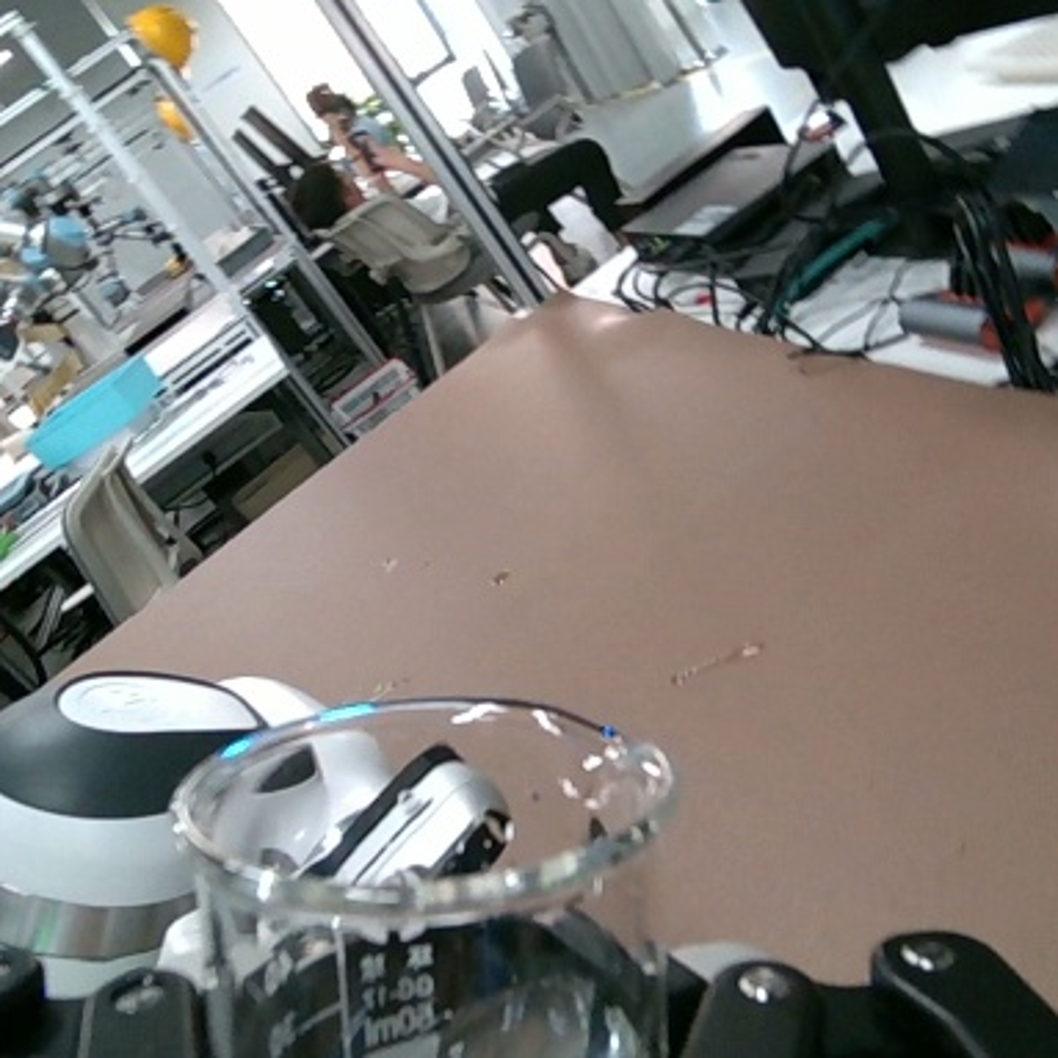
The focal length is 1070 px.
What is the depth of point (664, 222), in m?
1.26
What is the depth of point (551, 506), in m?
0.91
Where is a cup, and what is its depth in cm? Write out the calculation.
Location: (437, 965)
Edge pixels: (204, 922), (651, 927)
Size in pixels = sqrt((651 - 204)^2 + (927 - 922)^2) = 447 px
True size ≈ 4.6 cm
Depth = focal length * true size / size in pixels = 1070 * 4.6 / 447 = 11.0 cm
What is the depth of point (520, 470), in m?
1.02
